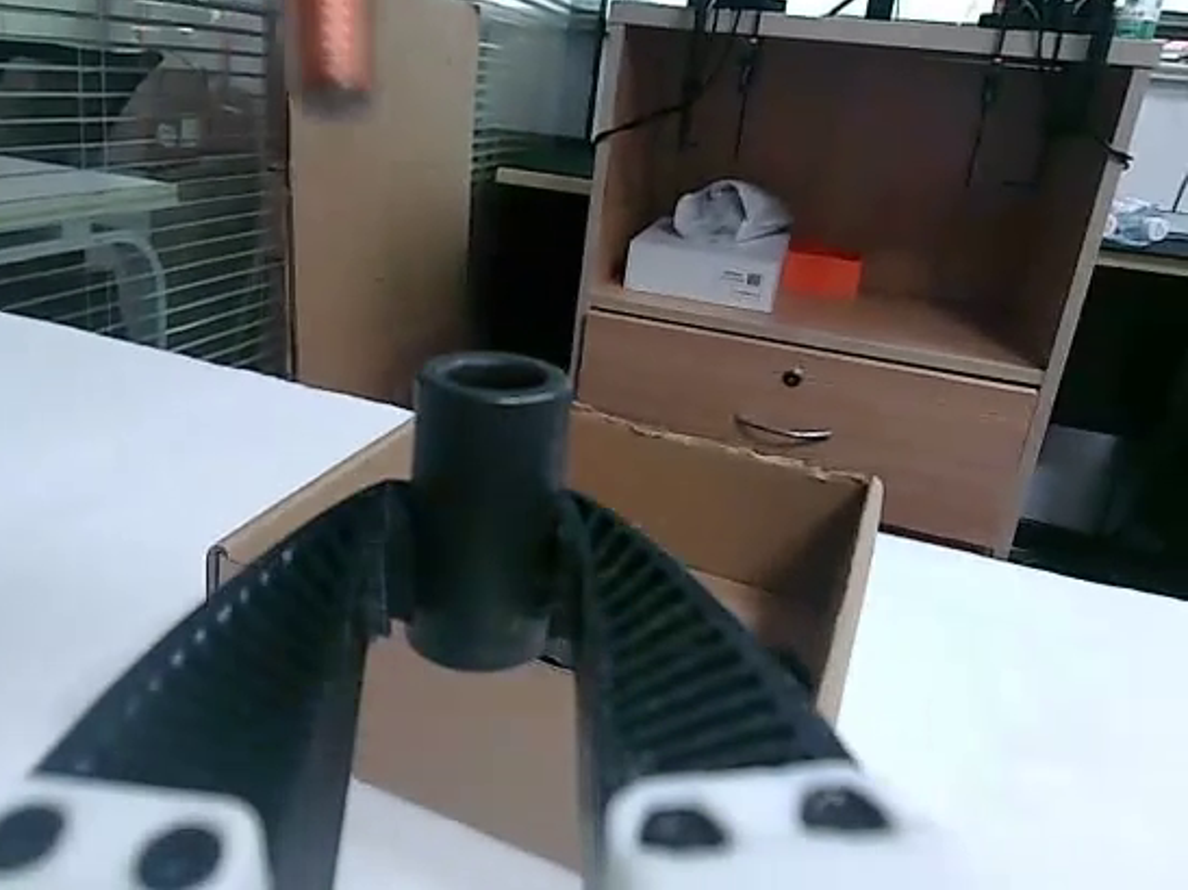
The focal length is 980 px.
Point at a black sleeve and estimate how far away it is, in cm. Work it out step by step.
Pixel: (489, 478)
Edges: (469, 669), (498, 353)
Span in pixels = √((498 - 469)² + (669 - 353)²) = 317 px
Real span ≈ 4.1 cm
Distance from the camera = focal length × real span / span in pixels = 980 × 4.1 / 317 = 12.7 cm
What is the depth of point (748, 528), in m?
0.35
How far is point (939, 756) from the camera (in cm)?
27.7
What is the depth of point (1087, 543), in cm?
183.3
